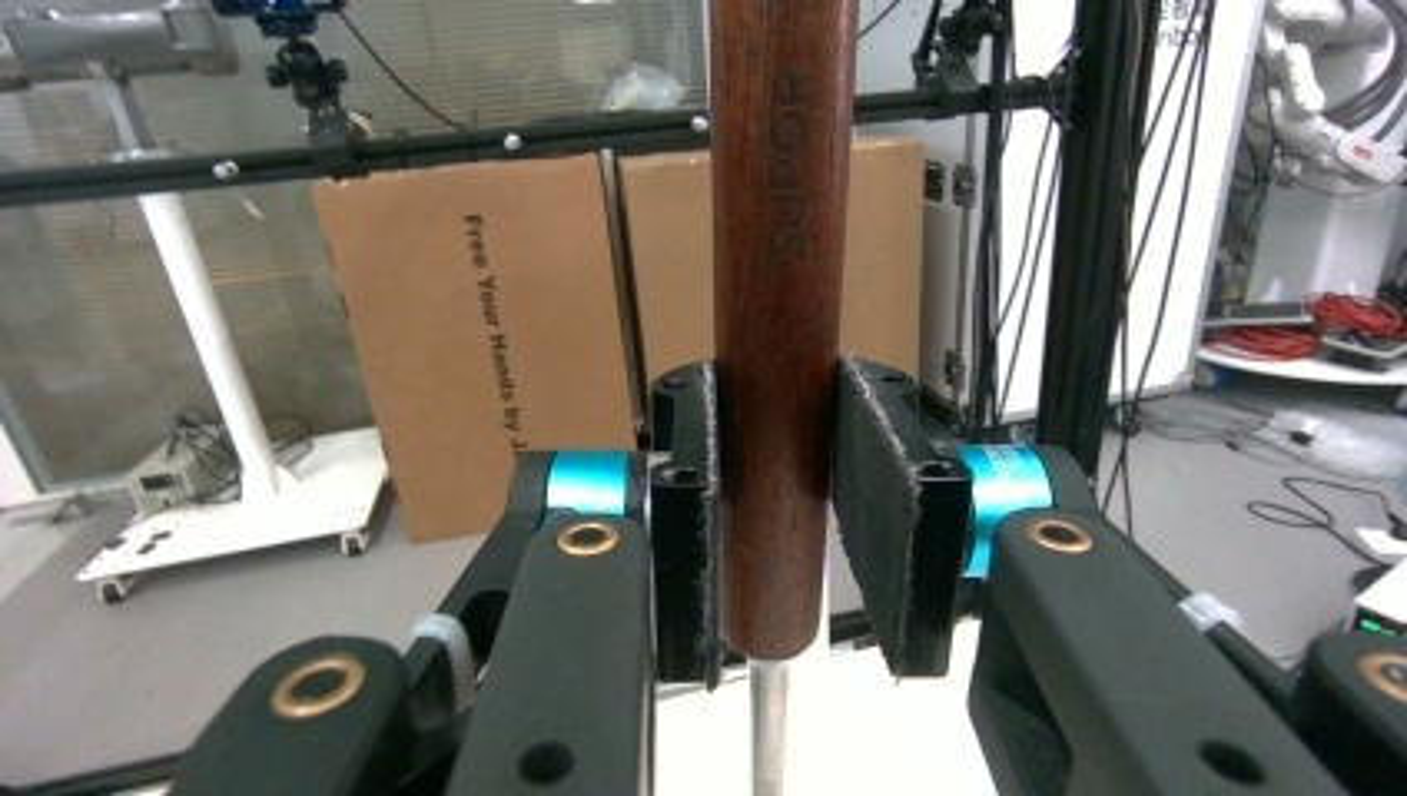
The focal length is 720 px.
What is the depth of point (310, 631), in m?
1.643
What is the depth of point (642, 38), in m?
2.374
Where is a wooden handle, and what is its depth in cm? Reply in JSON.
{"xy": [784, 41], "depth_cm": 8.9}
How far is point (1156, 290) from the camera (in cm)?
207.9
